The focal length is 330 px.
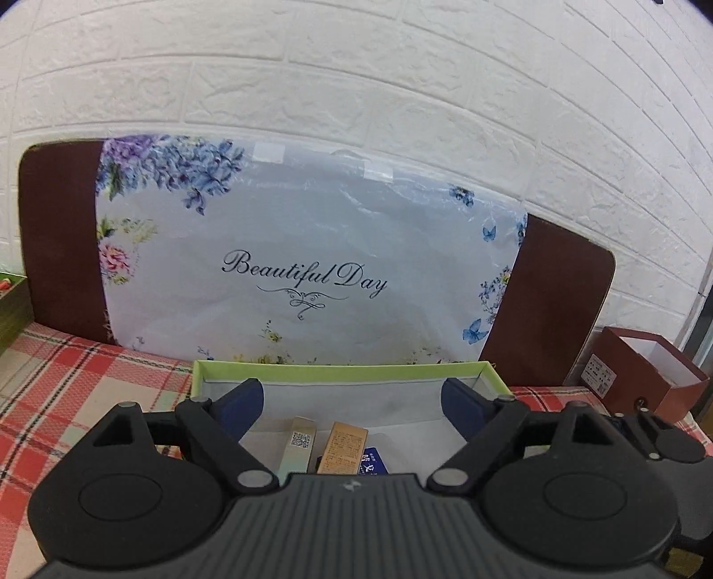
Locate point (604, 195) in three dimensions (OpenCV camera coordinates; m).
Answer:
(0.358, -0.151, 0.352)

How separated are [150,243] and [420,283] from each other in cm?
29.3

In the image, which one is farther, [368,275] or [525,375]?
[525,375]

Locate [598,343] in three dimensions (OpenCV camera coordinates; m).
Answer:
(0.424, 0.071, 0.451)

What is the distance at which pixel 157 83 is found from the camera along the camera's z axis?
0.795 ft

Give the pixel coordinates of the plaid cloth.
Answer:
(67, 383)

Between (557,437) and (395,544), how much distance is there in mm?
50

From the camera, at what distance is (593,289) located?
1.293 ft

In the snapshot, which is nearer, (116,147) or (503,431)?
(503,431)

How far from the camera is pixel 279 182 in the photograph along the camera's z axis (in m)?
0.291

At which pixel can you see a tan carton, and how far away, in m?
(343,448), 0.251 m

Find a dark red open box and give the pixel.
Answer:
[642,374]

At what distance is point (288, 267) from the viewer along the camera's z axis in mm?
328

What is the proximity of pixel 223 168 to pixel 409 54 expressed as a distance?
21.9 cm

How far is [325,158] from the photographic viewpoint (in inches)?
11.49

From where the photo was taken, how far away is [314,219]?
31.1cm

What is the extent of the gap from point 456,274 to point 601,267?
0.824 ft

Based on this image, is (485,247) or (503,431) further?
(485,247)

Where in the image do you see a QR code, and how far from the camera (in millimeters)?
(301,443), 249 millimeters

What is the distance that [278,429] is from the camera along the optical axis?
0.284m

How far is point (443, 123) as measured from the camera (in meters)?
0.301
